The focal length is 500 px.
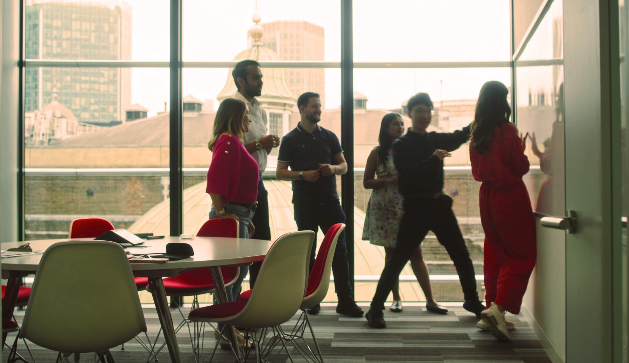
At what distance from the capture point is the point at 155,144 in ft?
15.7

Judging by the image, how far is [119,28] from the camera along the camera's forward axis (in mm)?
4891

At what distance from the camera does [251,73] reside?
3875 mm

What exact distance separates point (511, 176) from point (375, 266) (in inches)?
72.0

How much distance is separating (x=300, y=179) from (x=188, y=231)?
1373mm

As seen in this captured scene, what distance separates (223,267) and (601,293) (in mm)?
2317

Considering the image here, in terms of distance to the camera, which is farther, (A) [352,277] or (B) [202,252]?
(A) [352,277]

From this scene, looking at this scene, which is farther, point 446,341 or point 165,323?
point 446,341

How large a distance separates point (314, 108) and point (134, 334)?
267 cm

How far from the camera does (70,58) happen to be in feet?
16.0

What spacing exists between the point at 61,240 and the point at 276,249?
158 cm

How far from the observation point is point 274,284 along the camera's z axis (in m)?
2.24

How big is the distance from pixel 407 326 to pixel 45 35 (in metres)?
4.35

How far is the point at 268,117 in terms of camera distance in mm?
4852

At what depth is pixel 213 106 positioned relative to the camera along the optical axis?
191 inches

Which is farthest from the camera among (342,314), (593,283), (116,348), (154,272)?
(342,314)

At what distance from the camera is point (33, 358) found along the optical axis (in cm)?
316

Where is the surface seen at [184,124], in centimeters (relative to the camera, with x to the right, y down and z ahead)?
(-125, -55, 480)

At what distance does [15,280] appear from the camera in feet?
8.24

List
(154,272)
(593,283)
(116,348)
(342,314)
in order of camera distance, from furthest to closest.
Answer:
(342,314)
(116,348)
(154,272)
(593,283)

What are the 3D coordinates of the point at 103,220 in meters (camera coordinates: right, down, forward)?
(-1.50, 0.27, 3.54)

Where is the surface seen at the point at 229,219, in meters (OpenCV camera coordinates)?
(-0.57, 0.25, 3.34)

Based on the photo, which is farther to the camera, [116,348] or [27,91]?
[27,91]
